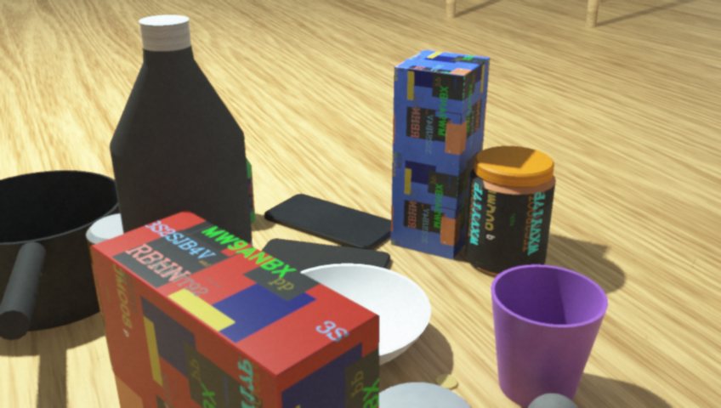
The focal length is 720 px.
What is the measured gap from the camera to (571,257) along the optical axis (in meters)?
0.802

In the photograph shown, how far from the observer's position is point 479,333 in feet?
2.208

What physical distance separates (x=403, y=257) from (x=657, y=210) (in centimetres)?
34.9

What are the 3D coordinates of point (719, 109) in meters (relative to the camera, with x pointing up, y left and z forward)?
(0.169, -0.640, 1.278)

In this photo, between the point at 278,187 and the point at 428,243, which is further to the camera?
the point at 278,187

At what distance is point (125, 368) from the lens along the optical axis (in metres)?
0.420

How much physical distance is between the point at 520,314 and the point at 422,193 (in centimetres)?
20.9

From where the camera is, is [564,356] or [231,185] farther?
[564,356]

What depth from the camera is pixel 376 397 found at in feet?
1.173

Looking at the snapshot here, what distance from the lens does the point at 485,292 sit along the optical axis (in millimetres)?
736

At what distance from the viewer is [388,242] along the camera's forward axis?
0.833 metres

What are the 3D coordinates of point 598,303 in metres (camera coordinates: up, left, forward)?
(-0.080, -0.189, 0.572)

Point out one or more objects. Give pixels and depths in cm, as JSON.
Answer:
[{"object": "phone", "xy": [331, 222], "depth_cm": 86.2}, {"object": "box", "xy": [435, 148], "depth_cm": 75.2}, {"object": "jar", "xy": [509, 208], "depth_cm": 72.4}, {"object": "cup", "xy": [543, 346], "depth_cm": 54.0}]

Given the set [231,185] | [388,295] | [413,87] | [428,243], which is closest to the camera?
[231,185]

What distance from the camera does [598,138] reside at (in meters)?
1.146

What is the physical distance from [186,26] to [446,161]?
37.2 centimetres

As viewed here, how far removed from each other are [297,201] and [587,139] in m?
0.503

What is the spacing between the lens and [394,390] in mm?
548
